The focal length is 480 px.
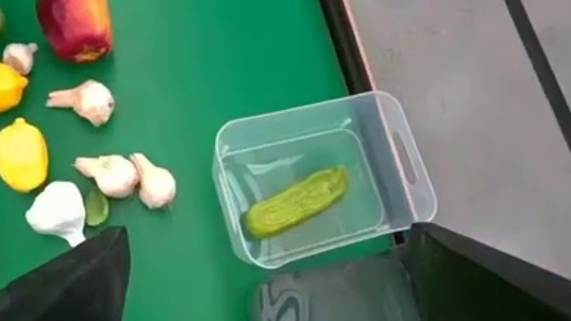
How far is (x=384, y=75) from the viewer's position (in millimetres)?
1836

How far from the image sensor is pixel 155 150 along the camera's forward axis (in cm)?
50.8

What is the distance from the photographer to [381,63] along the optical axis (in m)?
1.846

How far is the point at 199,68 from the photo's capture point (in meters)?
0.554

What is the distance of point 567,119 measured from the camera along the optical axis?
2.032 metres

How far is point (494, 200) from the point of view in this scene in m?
1.804

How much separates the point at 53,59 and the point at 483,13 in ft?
6.391

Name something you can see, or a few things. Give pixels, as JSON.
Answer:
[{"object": "clear basket", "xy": [324, 181]}]

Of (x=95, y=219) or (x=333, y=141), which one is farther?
(x=333, y=141)

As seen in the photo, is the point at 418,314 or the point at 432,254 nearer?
the point at 432,254

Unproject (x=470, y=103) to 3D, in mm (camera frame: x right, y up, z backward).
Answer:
(681, 213, -1906)

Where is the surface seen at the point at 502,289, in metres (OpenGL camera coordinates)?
(0.033, -0.020, -0.078)

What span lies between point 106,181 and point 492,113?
176.0cm

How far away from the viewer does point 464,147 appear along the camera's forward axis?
1836 mm

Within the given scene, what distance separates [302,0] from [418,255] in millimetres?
568

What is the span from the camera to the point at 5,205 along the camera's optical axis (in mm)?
441

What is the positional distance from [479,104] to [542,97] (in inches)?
11.87

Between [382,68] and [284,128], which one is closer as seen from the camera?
[284,128]
